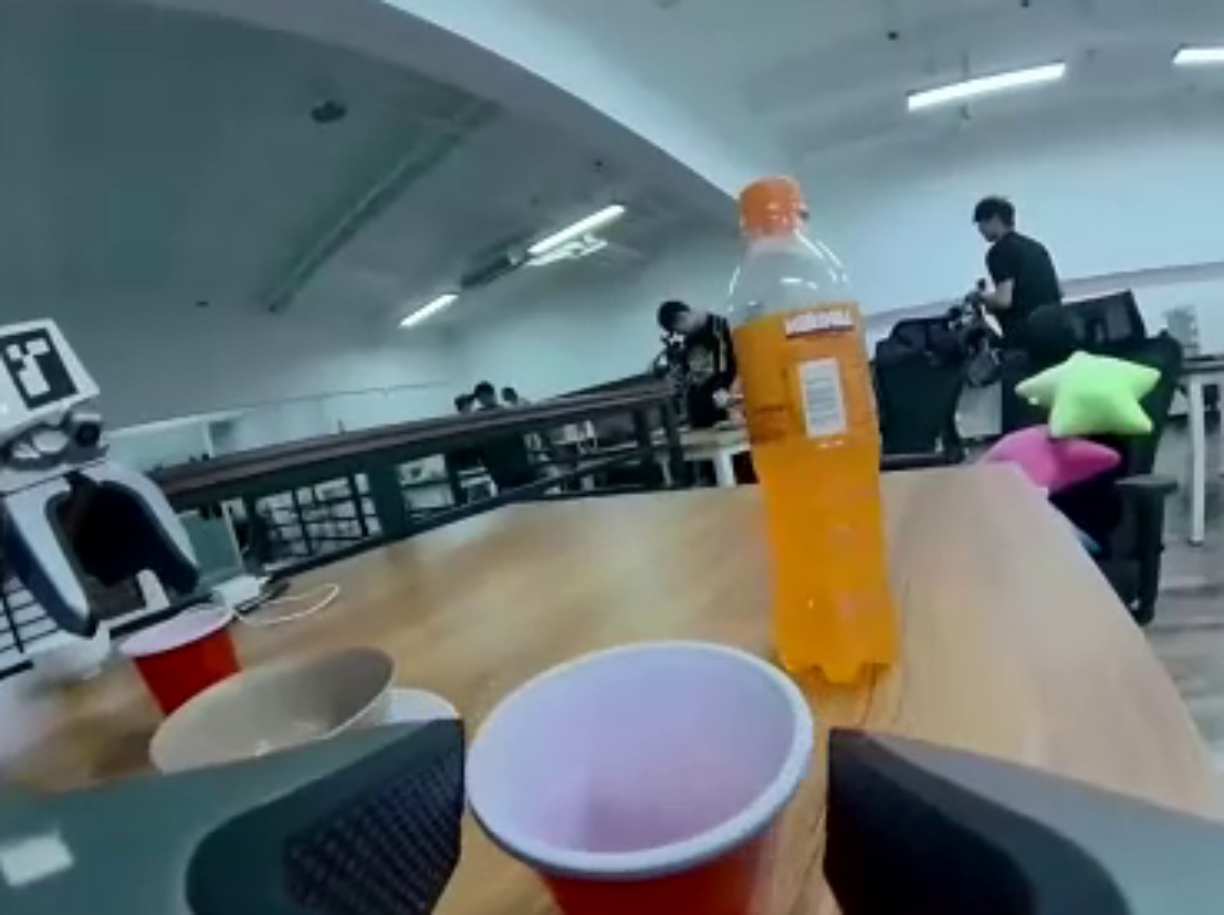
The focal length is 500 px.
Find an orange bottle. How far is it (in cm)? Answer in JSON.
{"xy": [814, 482], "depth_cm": 21.3}
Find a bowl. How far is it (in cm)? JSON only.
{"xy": [276, 707], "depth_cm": 22.5}
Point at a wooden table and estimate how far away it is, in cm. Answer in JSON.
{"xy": [1039, 631], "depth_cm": 21.9}
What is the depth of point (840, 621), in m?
0.22
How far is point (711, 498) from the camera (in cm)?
76.5
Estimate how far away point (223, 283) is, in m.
4.66
